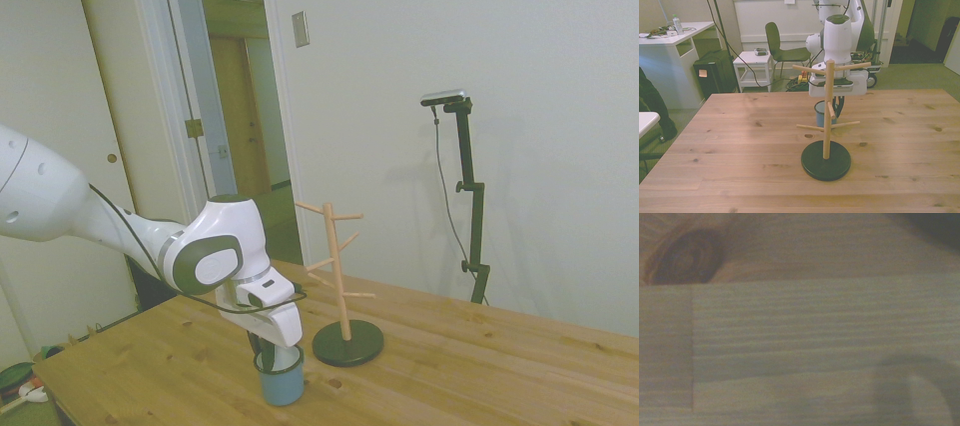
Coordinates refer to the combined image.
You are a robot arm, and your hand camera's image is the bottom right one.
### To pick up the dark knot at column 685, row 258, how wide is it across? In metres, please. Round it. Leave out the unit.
0.02

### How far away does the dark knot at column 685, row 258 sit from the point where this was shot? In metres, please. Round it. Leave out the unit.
0.19

